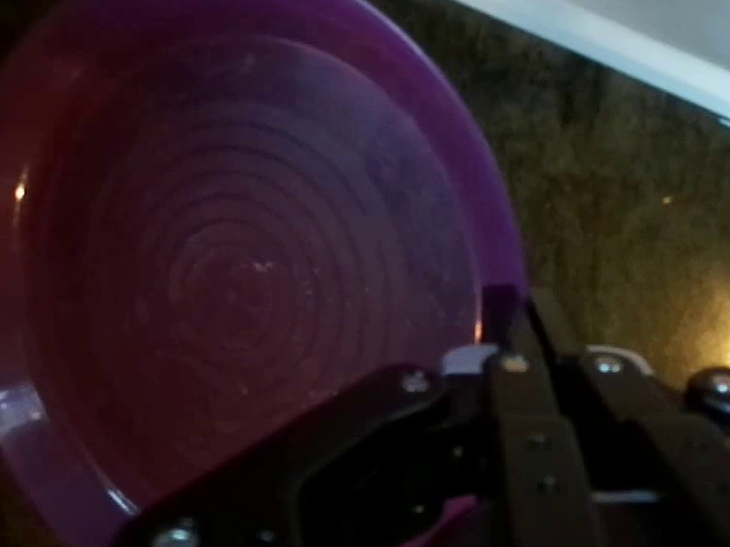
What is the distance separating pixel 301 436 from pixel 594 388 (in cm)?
5.0

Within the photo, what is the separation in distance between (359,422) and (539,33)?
21.5 cm

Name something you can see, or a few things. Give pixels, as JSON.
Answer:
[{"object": "plate", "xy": [235, 275]}, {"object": "counter", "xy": [634, 227]}]

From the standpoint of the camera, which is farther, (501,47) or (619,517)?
(501,47)

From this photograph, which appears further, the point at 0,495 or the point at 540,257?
the point at 0,495

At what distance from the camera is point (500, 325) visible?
0.15 m

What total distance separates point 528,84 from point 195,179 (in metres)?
0.14

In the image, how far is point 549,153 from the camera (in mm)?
282

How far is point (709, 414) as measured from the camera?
0.12 m

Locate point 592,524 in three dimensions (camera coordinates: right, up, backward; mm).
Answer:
(26, -28, -80)

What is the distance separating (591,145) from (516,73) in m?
0.04

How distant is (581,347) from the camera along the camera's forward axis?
0.14m

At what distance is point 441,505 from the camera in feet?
0.41

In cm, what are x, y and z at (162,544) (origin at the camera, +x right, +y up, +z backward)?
(-2.4, -3.2, -8.6)

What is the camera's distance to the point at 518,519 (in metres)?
0.08

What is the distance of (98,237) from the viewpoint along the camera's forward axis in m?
0.21

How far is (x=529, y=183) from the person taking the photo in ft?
0.93

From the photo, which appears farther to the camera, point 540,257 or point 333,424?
point 540,257
